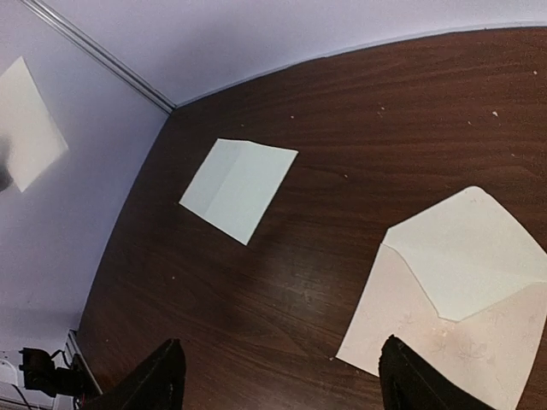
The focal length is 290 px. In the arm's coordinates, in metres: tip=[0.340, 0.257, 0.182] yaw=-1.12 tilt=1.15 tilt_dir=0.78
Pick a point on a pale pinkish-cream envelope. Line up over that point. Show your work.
Pale pinkish-cream envelope: pixel (456, 286)
Spot straight below the gripper: (397, 364)
Gap right in the image ≈ 0.060 m
Gap up in the image ≈ 0.051 m
Image right, in the arm's axes = (cos(yaw), sin(yaw)) = (cos(-1.12), sin(-1.12)) = (0.436, -0.900)
Image up, in the arm's axes = (-sin(yaw), cos(yaw)) = (0.900, 0.436)
Move = gap right × image right + gap up × image up = 0.060 × (0.436, -0.900) + 0.051 × (0.900, 0.436) = (0.072, -0.032) m
New position = tip + move = (0.340, 0.257) + (0.072, -0.032) = (0.412, 0.225) m
Length of the move = √(0.072² + (-0.032)²) = 0.079 m
Lined up before the move (within 0.02 m)? 0.079 ≥ 0.02, so no
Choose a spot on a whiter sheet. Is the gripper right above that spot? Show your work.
Whiter sheet: pixel (234, 185)
Spot straight below the gripper: (397, 364)
Gap right in the image ≈ -0.184 m
Gap up in the image ≈ 0.263 m
Image right, in the arm's axes = (cos(yaw), sin(yaw)) = (cos(-1.12), sin(-1.12)) = (0.436, -0.900)
Image up, in the arm's axes = (-sin(yaw), cos(yaw)) = (0.900, 0.436)
Move = gap right × image right + gap up × image up = -0.184 × (0.436, -0.900) + 0.263 × (0.900, 0.436) = (0.156, 0.280) m
New position = tip + move = (0.340, 0.257) + (0.156, 0.280) = (0.496, 0.537) m
Length of the move = √(0.156² + 0.280²) = 0.321 m
Lined up (within 0.02 m)? 0.321 ≥ 0.02, so no
